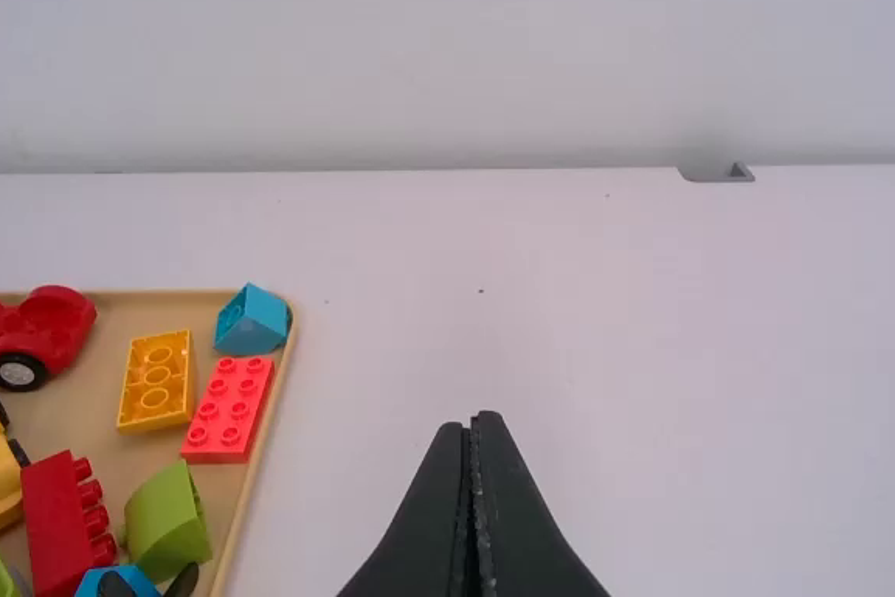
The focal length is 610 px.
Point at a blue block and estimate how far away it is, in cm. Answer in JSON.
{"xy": [256, 318], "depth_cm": 35.0}
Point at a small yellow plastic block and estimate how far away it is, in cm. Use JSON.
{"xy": [160, 379], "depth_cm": 31.8}
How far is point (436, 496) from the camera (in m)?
0.067
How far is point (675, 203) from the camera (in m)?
0.516
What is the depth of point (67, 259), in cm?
44.2
